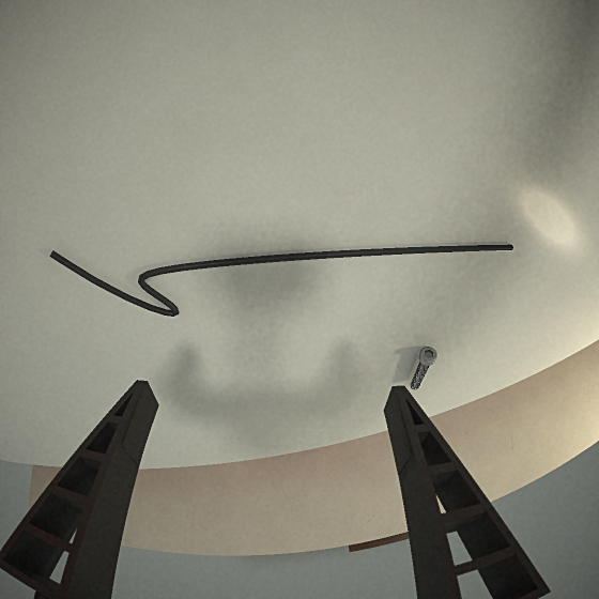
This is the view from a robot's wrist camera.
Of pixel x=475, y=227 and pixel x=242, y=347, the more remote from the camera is pixel x=242, y=347.
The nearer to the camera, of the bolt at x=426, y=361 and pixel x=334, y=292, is pixel x=334, y=292.
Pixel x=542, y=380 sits 48.9 cm from the camera.
